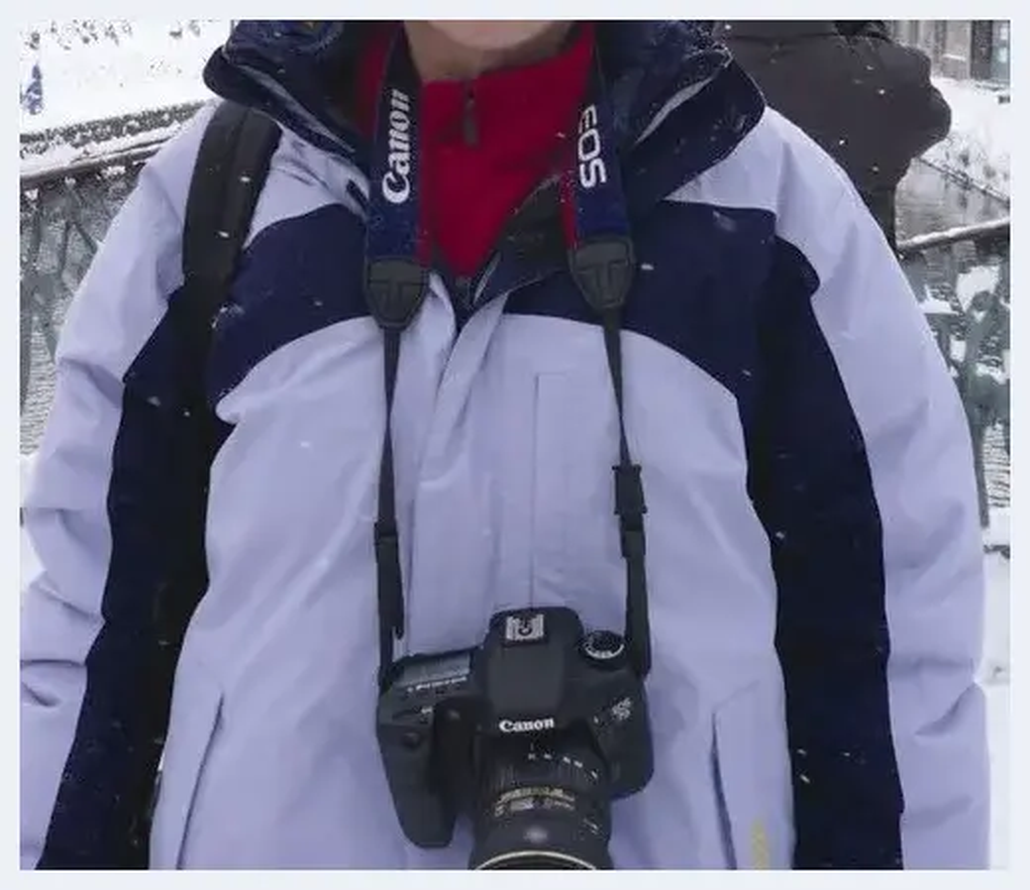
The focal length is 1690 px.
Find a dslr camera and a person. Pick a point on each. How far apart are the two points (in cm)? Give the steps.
Dslr camera: at (517, 742), depth ≈ 92.8 cm
Person: at (504, 480), depth ≈ 93.7 cm
Gap in the image plane ≈ 14.3 cm
Depth gap = 93.7 − 92.8 = 0.9 cm
Distance = √(gap in the image plane² + depth gap²) = √(14.3² + 0.9²) = 14.3 cm
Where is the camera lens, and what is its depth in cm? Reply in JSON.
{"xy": [541, 805], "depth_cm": 89.5}
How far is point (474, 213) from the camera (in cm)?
98.0
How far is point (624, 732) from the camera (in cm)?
92.9
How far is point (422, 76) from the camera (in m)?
0.993
